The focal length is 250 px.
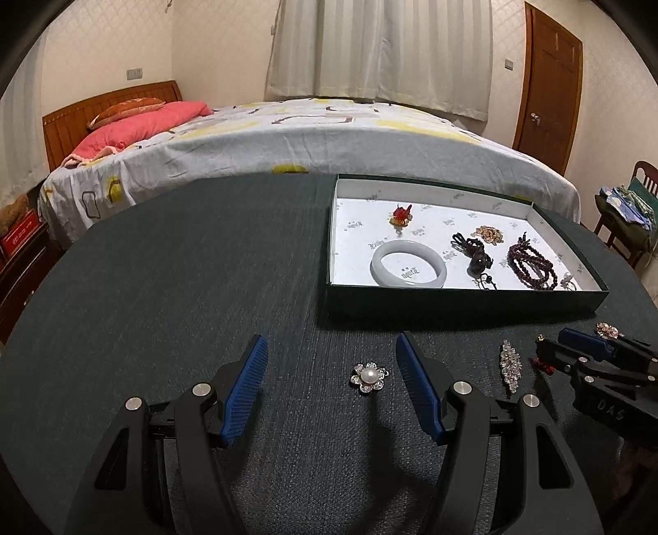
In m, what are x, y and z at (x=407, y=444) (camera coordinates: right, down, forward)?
(0.042, 0.094, 0.113)

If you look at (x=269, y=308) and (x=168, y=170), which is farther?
(x=168, y=170)

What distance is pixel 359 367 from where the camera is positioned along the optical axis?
14.8 cm

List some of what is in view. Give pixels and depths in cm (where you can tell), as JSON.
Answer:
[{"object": "dark table", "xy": [165, 288], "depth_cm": 20.1}, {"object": "green tray", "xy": [465, 303], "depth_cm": 16.2}, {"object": "crystal bar brooch", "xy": [510, 364], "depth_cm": 14.0}, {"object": "red charm", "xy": [402, 215], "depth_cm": 27.3}, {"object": "ring", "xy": [568, 281]}, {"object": "pearl flower brooch", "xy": [369, 377], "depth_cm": 14.1}]

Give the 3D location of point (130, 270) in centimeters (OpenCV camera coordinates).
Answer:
(-23.0, -0.6, 22.0)

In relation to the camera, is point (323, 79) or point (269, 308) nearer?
point (269, 308)

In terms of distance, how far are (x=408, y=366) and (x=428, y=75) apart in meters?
1.946

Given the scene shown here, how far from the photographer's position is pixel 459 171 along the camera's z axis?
46.7 centimetres

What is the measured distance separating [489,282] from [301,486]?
22.6 centimetres

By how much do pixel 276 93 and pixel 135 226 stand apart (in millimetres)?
1676

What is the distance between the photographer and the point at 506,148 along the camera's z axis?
54.6cm

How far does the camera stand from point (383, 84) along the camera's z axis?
54.06 inches

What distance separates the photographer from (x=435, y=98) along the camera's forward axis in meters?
1.351

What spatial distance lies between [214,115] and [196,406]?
5.082 ft

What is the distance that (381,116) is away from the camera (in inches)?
26.81

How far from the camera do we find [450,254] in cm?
24.2

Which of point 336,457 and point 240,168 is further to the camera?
point 240,168

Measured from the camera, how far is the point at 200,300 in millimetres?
192
